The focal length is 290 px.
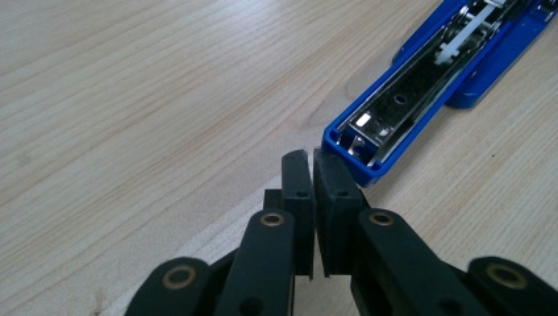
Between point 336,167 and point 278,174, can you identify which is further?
point 278,174

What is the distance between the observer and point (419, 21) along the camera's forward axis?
0.593 feet

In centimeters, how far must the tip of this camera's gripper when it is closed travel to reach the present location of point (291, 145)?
2.8

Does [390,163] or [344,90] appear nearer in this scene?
[390,163]

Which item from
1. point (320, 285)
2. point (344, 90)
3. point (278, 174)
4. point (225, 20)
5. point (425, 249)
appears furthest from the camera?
point (225, 20)

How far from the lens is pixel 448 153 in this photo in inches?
5.41

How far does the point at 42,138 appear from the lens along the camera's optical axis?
0.14 m

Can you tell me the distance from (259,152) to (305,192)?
0.199ft

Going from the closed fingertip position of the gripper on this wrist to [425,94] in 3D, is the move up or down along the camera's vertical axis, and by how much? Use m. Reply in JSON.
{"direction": "up", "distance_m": 0.033}

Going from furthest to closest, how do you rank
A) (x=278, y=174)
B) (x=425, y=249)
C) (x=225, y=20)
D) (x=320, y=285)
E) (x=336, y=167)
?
(x=225, y=20) → (x=278, y=174) → (x=320, y=285) → (x=336, y=167) → (x=425, y=249)

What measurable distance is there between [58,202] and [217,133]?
75 millimetres

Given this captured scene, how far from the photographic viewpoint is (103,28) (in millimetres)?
173

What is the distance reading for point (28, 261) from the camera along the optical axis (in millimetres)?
112

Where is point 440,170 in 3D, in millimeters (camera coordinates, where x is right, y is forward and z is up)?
(75, 133, -6)

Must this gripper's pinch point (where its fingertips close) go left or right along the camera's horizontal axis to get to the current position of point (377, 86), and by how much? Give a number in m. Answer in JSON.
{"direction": "right", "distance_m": 0.029}

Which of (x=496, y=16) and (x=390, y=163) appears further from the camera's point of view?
(x=496, y=16)

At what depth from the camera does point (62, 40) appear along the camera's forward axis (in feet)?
0.55

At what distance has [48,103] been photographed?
147mm

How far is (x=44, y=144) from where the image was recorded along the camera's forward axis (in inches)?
5.35

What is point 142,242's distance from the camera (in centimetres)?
11.6

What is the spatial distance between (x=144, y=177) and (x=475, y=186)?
0.497ft

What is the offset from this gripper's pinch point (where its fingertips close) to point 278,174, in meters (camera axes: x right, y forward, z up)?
(-0.010, 0.017, 0.000)

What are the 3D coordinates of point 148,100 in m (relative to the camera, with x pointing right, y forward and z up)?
(-0.069, 0.149, 0.030)

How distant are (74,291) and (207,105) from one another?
0.316 feet

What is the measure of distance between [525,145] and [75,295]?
21.0 cm

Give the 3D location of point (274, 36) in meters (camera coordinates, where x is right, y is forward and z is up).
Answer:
(-0.003, 0.173, 0.074)

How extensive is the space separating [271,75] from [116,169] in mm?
91
